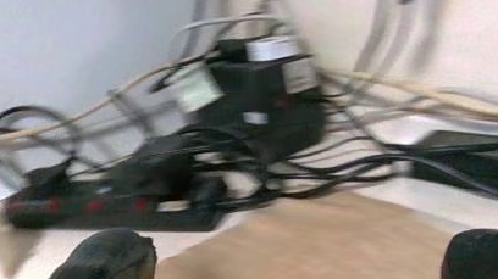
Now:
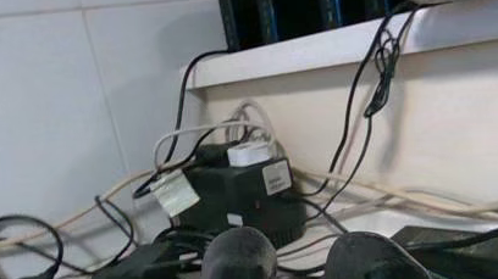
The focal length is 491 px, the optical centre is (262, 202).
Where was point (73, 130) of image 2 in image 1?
[86, 19]
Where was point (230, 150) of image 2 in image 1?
[250, 44]
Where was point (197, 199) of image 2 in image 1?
[214, 95]
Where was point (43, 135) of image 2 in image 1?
[54, 22]
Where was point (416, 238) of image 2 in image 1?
[444, 140]
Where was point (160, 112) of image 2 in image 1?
[177, 4]
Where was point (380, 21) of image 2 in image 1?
out of view
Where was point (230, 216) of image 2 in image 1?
[248, 114]
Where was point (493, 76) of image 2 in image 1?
out of view
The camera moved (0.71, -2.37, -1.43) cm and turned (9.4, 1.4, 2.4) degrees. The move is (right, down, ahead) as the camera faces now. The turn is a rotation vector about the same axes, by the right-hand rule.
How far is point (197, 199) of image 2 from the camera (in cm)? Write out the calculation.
Same point in image 1: (214, 95)
Lens distortion: small
With the camera's turn undone = (214, 95) rotated by (-9.4, -1.4, -2.4) degrees = (200, 179)
Shift in y = 179 - 199 = -20 px
Pixels from centre = 179 - 202 = -23 px
Depth = (focal length × move down - pixels from centre × move ahead) / shift = (491 × (-2.37) - (-23) × (-1.43)) / (-20) = (-1163.67 - 32.89) / (-20) = -1196.56 / (-20) = 59.8 cm
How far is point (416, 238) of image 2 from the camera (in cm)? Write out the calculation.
Same point in image 1: (444, 140)
Lens distortion: small
With the camera's turn undone = (444, 140) rotated by (-9.4, -1.4, -2.4) degrees = (428, 214)
Shift in y = 214 - 238 = -24 px
Pixels from centre = 214 - 202 = 12 px
Depth = (focal length × move down - pixels from centre × move ahead) / shift = (491 × (-2.37) - 12 × (-1.43)) / (-24) = (-1163.67 - (-17.16)) / (-24) = -1146.51 / (-24) = 47.8 cm
